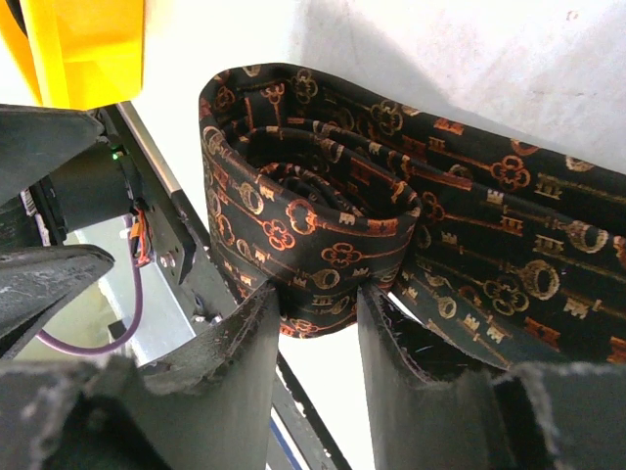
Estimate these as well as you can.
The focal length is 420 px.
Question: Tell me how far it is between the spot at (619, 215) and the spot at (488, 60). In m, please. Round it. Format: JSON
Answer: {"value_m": 0.05}

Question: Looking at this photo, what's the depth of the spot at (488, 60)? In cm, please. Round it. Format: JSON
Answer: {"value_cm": 10}

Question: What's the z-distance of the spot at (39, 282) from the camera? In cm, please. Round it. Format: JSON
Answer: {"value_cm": 14}

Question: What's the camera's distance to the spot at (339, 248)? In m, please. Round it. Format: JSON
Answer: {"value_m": 0.12}

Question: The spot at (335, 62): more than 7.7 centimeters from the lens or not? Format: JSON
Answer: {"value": true}

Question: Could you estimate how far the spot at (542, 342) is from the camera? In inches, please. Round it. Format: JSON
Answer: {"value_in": 4}

